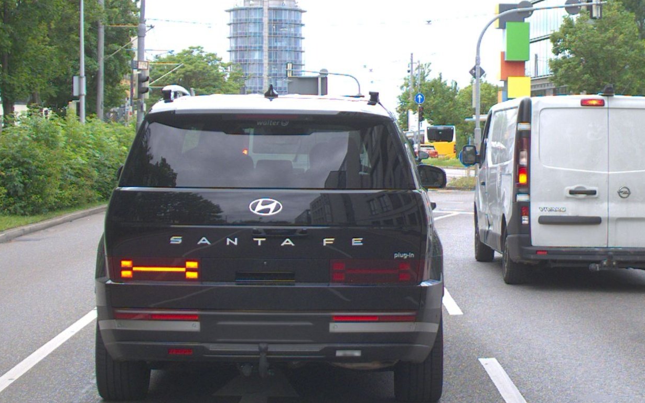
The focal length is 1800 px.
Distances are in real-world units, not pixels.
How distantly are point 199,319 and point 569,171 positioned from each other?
9016 mm

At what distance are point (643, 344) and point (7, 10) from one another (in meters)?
47.0

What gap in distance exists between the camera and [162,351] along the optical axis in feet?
29.1

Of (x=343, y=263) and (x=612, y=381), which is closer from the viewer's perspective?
(x=343, y=263)

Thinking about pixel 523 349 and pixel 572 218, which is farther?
pixel 572 218

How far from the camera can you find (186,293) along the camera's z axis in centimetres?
873

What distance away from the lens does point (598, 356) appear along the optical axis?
12.4 m

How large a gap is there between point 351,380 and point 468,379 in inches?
84.8

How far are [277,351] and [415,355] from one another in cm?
69

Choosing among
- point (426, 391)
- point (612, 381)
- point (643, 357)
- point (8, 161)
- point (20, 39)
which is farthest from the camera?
point (20, 39)

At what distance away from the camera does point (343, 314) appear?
28.8 feet

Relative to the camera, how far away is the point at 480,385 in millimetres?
10910

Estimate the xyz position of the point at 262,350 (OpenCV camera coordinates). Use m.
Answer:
(-0.29, 0.72, 8.79)

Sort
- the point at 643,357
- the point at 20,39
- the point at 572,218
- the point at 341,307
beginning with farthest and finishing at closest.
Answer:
the point at 20,39 → the point at 572,218 → the point at 643,357 → the point at 341,307

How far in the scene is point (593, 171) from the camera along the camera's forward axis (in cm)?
1728

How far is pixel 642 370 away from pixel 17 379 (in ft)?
13.1

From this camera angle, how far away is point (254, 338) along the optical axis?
349 inches

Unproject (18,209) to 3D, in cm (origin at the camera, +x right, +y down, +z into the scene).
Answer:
(-516, 14, 3072)

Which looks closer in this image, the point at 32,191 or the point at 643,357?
the point at 643,357

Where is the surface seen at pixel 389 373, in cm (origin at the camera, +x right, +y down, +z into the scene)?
(34, 85, 900)

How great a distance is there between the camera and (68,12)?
6546cm

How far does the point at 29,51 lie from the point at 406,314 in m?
57.6

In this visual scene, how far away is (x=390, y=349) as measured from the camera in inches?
348
